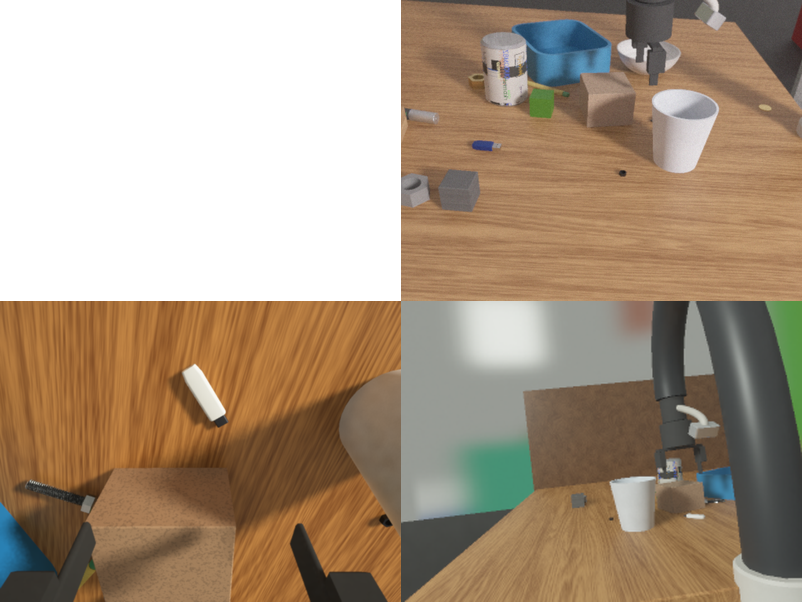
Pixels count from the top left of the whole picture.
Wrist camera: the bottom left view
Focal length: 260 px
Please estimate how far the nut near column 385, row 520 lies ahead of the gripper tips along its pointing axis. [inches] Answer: 2.8 inches
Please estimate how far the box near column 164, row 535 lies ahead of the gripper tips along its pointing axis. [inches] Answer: 0.9 inches
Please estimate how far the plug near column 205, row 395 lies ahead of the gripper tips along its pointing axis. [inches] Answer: 3.1 inches
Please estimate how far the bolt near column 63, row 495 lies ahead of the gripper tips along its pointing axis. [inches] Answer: 2.9 inches
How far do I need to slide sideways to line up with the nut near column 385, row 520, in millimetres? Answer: 152 millimetres right
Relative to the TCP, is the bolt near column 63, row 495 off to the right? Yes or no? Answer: No
